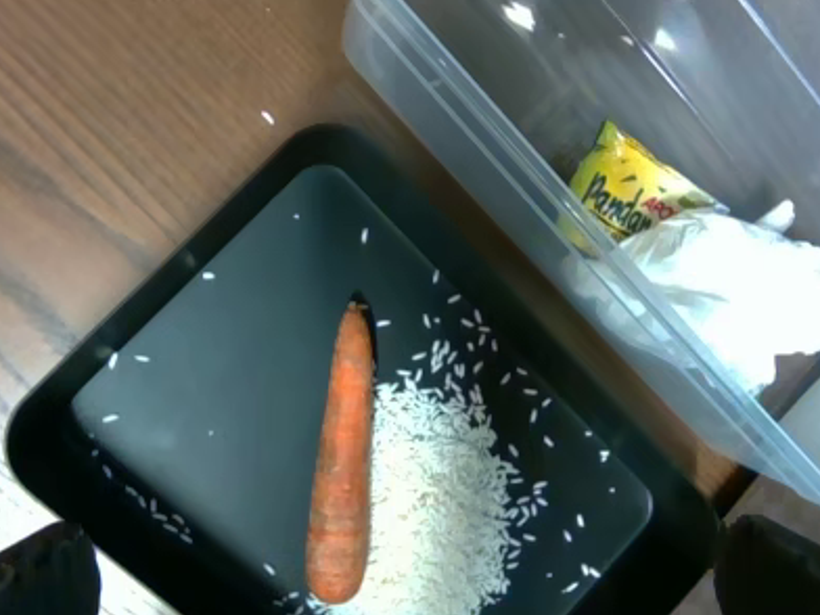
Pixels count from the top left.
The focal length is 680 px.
How far does the hand have to reach forward to get level with the black tray at 327,231? A rough figure will do.
Answer: Looks like 22 cm.
Would the gripper have to move left or right to meet the black tray at 327,231?
Answer: The black tray at 327,231? left.
